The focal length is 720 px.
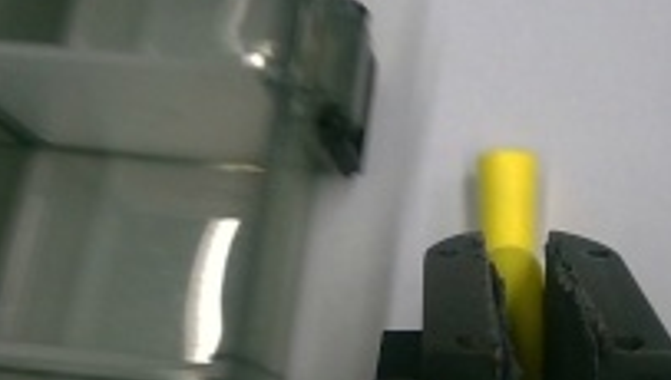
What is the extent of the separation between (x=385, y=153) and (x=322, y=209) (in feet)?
0.062

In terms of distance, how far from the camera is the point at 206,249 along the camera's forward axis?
0.522 ft

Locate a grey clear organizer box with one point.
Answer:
(1, 183)

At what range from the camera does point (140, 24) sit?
7.10 inches

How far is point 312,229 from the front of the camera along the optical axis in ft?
0.519

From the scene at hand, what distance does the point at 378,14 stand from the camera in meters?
0.174

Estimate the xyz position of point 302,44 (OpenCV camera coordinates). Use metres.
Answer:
(-0.005, -0.025, 0.131)

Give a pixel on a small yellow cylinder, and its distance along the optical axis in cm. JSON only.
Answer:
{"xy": [507, 193], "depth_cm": 14.2}

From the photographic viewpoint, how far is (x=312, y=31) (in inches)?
5.19

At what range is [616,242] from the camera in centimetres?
14.6

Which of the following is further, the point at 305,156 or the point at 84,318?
the point at 84,318

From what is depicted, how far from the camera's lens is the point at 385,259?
0.154 metres

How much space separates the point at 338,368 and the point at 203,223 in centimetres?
4.3

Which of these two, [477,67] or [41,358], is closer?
[41,358]

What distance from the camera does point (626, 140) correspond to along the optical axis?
15.4 cm

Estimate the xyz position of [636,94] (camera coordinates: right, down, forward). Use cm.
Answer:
(6.8, -2.2, 15.7)

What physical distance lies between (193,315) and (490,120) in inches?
3.03

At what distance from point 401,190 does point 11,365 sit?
82mm
